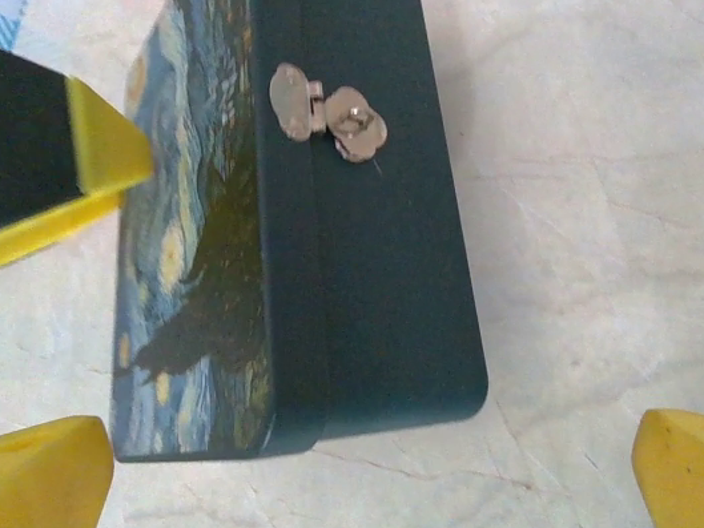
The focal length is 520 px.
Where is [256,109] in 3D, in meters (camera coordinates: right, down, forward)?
(-0.024, -0.039, 0.130)

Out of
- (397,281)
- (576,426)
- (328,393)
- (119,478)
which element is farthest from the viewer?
(119,478)

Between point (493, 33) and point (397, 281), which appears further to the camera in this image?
point (493, 33)

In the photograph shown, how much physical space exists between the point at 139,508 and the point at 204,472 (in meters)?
0.058

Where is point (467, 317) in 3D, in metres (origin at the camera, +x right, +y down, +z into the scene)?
(0.034, 0.015, 0.152)

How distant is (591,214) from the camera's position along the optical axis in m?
0.182

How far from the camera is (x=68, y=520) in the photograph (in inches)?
3.36

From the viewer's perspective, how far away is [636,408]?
0.164 metres

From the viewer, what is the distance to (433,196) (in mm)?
159

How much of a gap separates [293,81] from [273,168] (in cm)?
2.7

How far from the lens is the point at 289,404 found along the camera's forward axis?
0.365 feet

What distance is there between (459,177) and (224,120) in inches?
4.25

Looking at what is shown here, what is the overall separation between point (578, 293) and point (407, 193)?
0.075 meters

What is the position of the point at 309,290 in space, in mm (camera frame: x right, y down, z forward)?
(-10, 6, 122)

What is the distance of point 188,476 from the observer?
10.94 inches

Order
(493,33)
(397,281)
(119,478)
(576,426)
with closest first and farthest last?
(397,281)
(576,426)
(493,33)
(119,478)

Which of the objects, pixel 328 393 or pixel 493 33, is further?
pixel 493 33

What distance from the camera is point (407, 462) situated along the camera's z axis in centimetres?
20.7

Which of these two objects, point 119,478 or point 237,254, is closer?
point 237,254

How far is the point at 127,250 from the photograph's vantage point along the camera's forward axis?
0.685 feet

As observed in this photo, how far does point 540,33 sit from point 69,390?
1.178 ft

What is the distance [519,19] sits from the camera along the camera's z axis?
0.212 meters

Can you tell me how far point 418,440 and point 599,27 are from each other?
17.3cm
